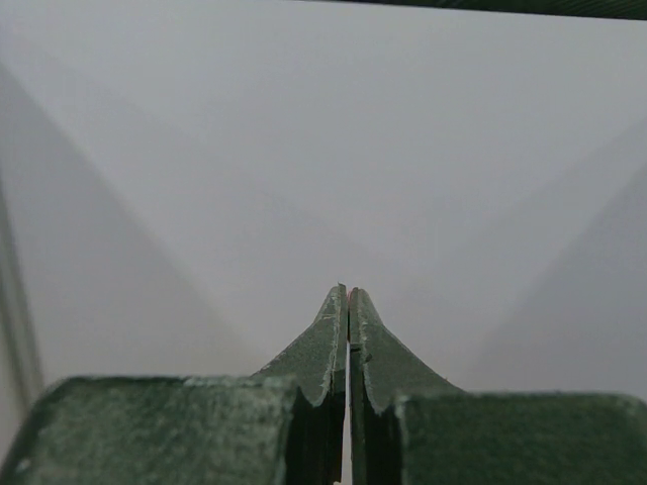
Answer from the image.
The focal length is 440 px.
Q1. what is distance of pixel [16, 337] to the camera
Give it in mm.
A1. 596

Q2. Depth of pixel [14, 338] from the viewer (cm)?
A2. 59.6

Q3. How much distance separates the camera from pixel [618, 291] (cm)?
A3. 66.9

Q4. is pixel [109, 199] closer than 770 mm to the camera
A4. Yes

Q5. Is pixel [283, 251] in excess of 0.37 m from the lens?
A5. Yes

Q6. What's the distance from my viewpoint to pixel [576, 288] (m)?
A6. 0.671

